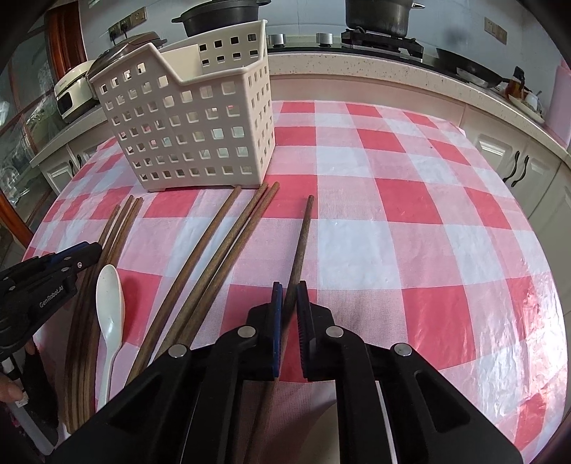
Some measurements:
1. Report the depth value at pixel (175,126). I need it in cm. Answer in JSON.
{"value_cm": 14.3}
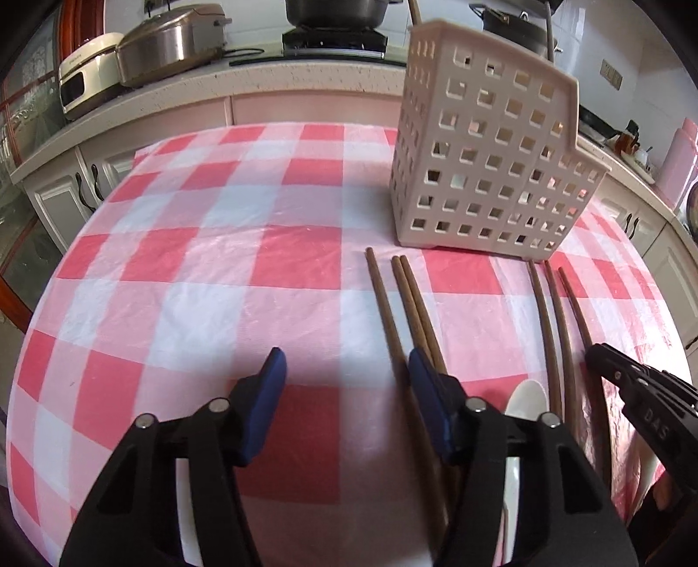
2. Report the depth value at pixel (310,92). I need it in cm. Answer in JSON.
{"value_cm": 29.5}
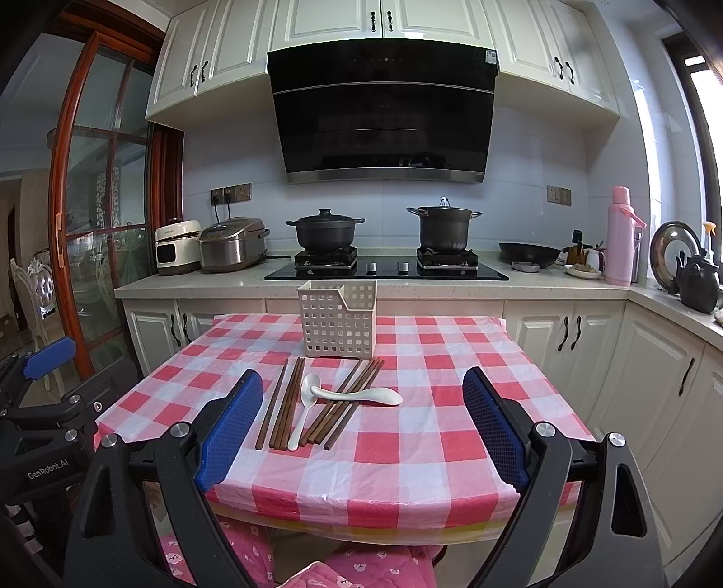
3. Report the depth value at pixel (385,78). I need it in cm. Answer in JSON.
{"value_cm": 81.7}
